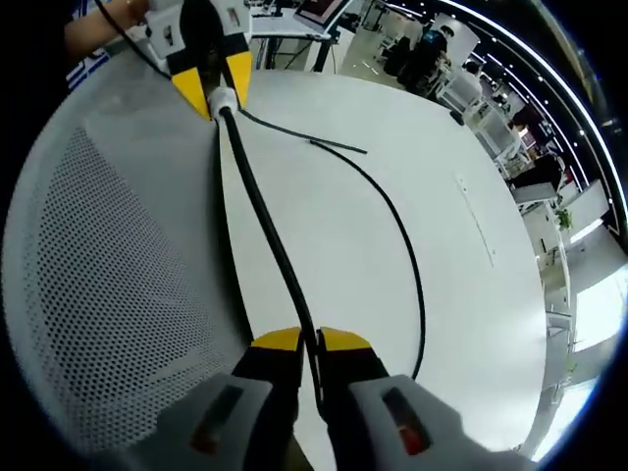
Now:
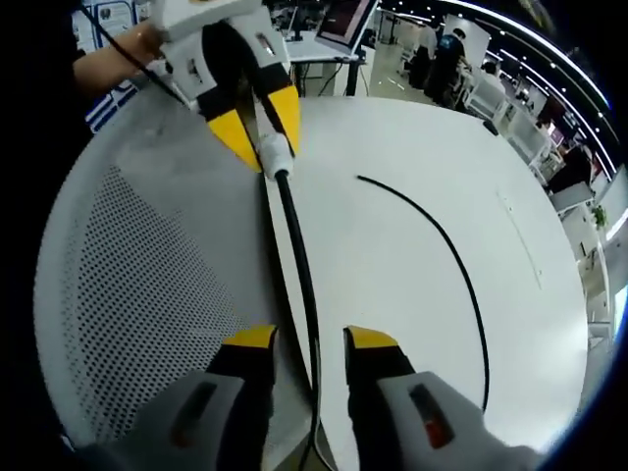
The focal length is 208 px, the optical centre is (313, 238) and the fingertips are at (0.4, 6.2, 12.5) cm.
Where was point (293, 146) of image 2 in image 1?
[241, 100]
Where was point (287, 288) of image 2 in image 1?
[232, 252]
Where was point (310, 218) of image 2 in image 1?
[261, 177]
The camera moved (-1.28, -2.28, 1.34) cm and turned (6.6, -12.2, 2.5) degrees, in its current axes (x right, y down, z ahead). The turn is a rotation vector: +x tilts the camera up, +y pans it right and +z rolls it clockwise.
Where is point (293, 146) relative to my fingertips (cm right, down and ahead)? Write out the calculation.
In image 1: (241, 100)
Lens distortion: too large to triangulate
Depth ≈ 13.1 cm
Right of the camera ≈ -1.3 cm
Down from the camera ≈ -6.2 cm
From the fingertips = (right, down, depth) − fingertips = (-1.3, -6.2, 13.1) − (0.4, 6.2, 12.5) = (-1.7, -12.4, 0.6) cm
Would the fingertips close on that exact spot? no
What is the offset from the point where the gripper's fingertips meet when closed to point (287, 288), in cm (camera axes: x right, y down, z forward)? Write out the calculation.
In image 1: (232, 252)
Lens distortion: too large to triangulate
Depth ≈ 25.7 cm
Right of the camera ≈ -3.3 cm
Down from the camera ≈ 6.4 cm
From the fingertips = (right, down, depth) − fingertips = (-3.3, 6.4, 25.7) − (0.4, 6.2, 12.5) = (-3.7, 0.2, 13.2) cm
Would the fingertips close on that exact spot? no
